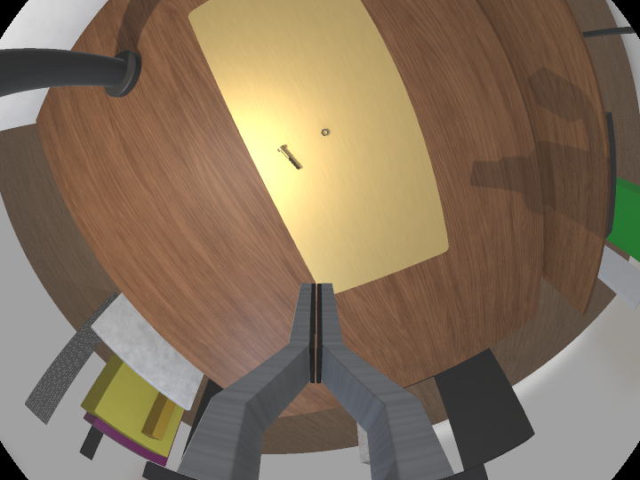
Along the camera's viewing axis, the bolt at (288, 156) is 31.4 cm out.
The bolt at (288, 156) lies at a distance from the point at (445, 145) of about 24.1 cm.
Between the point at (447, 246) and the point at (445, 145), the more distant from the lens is the point at (447, 246).
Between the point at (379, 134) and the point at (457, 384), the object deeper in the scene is the point at (457, 384).
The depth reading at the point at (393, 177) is 33.2 cm.
